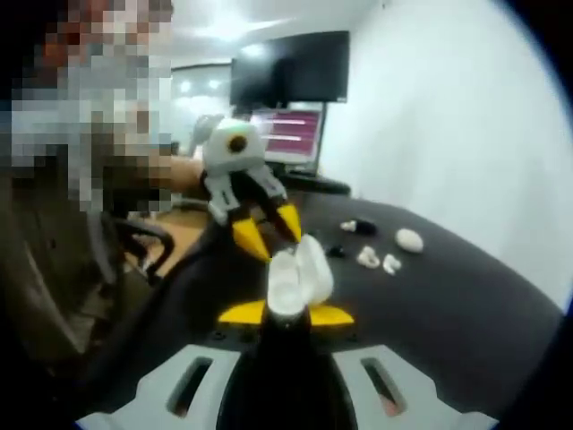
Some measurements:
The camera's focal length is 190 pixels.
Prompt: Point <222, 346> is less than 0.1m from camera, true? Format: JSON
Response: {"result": true}

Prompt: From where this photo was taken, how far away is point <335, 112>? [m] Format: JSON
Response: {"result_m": 1.867}

